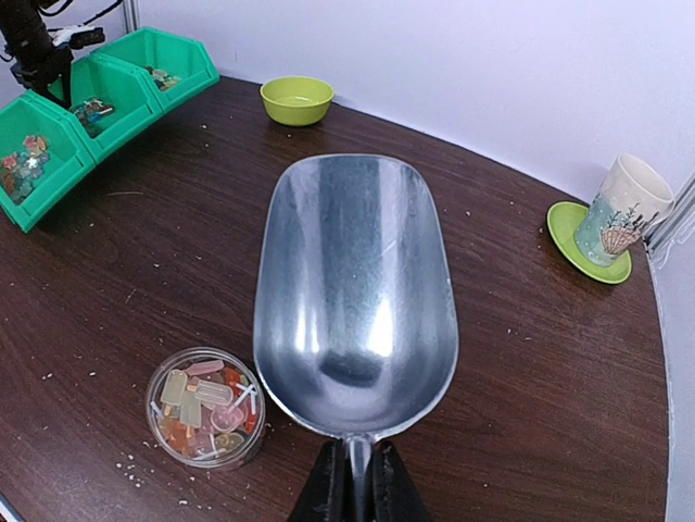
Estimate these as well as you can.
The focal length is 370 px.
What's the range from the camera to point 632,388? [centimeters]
32 cm

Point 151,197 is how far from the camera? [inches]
16 in

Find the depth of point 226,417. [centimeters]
23 cm

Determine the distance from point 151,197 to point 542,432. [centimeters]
51 cm

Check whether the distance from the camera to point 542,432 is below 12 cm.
no

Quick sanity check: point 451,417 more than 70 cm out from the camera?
no

